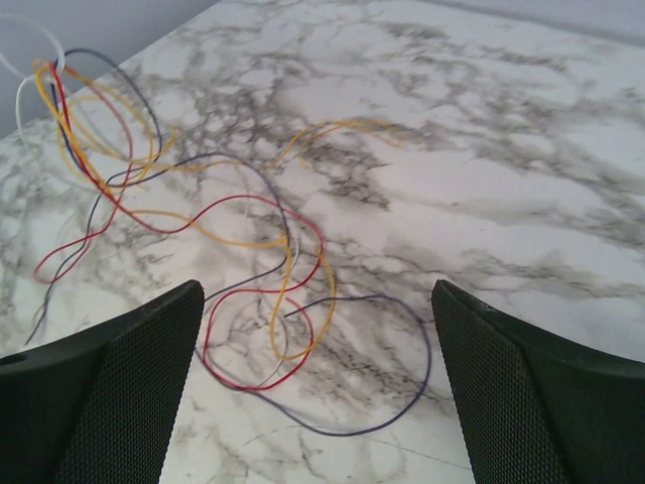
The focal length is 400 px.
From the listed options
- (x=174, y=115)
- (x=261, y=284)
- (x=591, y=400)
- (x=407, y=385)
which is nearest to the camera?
(x=591, y=400)

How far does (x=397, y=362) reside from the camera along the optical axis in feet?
0.890

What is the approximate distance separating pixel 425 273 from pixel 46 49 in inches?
25.89

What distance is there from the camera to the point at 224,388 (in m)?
0.286

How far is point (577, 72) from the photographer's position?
0.402m

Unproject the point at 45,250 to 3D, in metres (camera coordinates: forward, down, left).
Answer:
(0.411, 0.007, 0.292)

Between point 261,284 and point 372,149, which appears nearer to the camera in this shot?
point 261,284

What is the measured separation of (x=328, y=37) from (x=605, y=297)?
1.509 feet

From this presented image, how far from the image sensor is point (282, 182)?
1.298ft

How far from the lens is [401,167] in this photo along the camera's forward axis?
0.374m

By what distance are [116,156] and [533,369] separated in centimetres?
51.7

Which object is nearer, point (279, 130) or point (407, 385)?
point (407, 385)

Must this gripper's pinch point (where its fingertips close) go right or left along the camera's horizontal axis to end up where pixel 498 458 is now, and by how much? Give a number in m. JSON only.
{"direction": "right", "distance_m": 0.049}

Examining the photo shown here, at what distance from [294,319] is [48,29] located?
0.609m

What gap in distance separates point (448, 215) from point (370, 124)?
0.145m

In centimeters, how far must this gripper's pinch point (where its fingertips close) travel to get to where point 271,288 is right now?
18.2

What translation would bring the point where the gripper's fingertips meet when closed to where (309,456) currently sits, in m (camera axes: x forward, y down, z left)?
(0.100, 0.116, 0.004)

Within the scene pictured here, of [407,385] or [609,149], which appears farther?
[609,149]

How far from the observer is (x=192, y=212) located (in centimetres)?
39.8

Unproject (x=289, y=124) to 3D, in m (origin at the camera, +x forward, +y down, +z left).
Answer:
(0.446, -0.135, 0.039)

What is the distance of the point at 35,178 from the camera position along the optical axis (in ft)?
1.613

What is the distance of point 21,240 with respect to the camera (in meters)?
0.429

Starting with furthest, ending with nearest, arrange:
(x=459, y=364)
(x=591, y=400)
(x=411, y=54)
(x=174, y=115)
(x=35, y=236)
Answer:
(x=174, y=115) > (x=411, y=54) > (x=35, y=236) > (x=459, y=364) > (x=591, y=400)

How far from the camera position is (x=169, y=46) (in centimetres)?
62.8

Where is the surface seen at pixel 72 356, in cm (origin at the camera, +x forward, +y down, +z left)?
(7.8, 2.2, 5.0)

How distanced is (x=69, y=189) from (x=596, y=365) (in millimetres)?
535

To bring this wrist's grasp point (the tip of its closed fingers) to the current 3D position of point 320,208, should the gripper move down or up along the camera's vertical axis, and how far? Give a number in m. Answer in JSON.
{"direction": "up", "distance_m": 0.051}
